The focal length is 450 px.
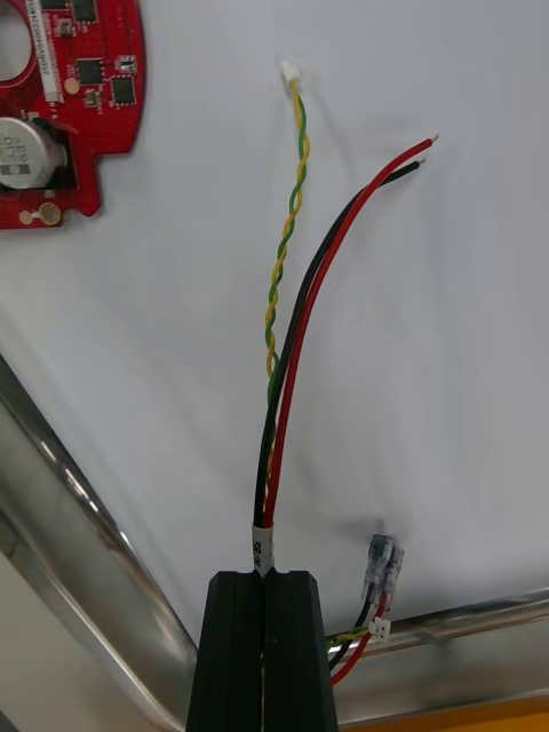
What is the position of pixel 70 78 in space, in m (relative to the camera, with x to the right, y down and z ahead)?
(-0.050, -0.074, 0.115)

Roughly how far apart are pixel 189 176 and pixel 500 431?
122 mm

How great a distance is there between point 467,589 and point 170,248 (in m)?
0.162

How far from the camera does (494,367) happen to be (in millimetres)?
135

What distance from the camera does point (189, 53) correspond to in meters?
0.113

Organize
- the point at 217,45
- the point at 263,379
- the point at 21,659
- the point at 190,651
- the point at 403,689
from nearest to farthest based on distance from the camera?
the point at 217,45, the point at 263,379, the point at 403,689, the point at 190,651, the point at 21,659

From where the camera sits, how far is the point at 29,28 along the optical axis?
11.1 centimetres

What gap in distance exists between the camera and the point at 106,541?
17.0 cm

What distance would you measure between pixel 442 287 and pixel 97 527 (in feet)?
0.477

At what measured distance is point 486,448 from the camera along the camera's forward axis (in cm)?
14.6

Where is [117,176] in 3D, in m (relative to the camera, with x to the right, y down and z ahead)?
(-0.041, -0.053, 0.126)

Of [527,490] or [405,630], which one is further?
[405,630]

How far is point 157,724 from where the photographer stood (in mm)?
175

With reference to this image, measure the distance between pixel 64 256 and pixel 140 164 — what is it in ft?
0.121

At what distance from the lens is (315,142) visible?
0.386 ft

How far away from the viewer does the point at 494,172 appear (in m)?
0.116

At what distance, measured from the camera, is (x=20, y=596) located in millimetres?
204

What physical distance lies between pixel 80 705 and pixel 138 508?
144mm

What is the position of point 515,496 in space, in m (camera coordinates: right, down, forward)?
(0.085, 0.044, 0.151)

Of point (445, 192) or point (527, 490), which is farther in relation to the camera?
point (527, 490)

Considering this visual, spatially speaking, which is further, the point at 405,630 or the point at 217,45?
the point at 405,630

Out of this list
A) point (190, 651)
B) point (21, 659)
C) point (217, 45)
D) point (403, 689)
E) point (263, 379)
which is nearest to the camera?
point (217, 45)

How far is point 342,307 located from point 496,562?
4.38 inches
